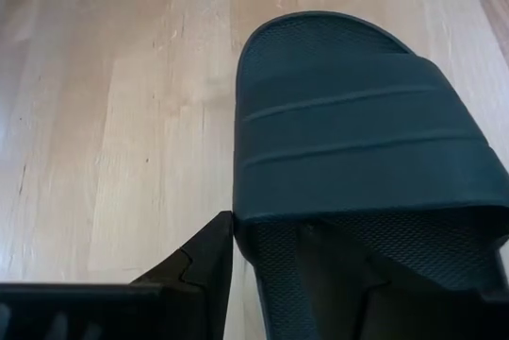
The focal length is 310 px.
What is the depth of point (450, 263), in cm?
10.1
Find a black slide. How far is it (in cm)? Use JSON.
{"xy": [380, 199], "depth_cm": 9.1}
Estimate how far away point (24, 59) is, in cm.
26.8
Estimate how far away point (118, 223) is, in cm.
18.5
